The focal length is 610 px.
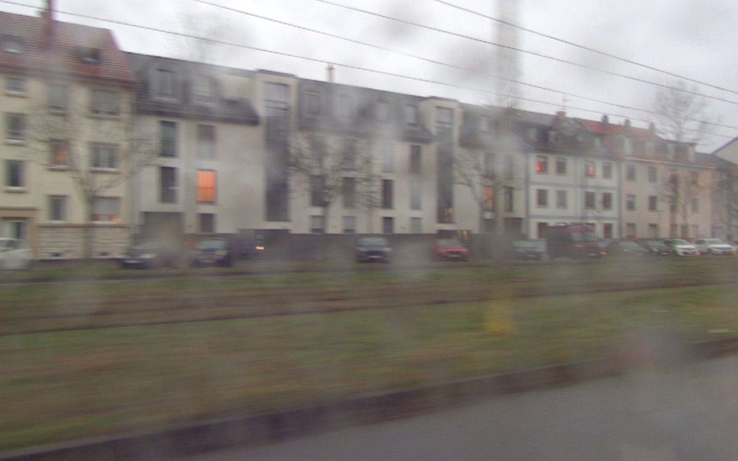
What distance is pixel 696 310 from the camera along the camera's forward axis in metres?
10.5

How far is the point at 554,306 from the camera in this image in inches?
418

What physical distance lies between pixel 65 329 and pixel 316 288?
684cm

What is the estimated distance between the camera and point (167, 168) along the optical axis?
3753 centimetres

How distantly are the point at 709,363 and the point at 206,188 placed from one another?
1388 inches

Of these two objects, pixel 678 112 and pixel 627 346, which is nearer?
pixel 627 346

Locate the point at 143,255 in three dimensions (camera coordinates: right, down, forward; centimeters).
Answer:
(-989, 107, 2563)

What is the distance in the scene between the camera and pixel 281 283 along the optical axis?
14396 mm

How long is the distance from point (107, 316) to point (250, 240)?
108ft

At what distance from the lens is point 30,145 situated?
32.1 metres

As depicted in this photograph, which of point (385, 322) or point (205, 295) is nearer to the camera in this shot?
point (385, 322)

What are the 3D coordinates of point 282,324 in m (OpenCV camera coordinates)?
(-1.16, 1.20, 8.03)

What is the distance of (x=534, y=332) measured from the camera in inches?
304

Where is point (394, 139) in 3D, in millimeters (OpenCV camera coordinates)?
(1882, -6943, 49076)

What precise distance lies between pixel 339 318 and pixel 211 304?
8.40ft

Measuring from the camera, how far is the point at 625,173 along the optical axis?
225 ft

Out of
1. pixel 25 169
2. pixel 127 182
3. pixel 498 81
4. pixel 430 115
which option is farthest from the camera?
pixel 430 115

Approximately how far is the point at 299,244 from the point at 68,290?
101 feet

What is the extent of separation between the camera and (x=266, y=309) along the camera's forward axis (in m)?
9.78

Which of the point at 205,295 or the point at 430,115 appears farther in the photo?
the point at 430,115

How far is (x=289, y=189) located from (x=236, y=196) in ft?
14.0

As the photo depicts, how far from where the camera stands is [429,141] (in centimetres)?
5149

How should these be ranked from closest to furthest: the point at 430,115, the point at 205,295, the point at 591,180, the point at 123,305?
the point at 123,305 → the point at 205,295 → the point at 430,115 → the point at 591,180
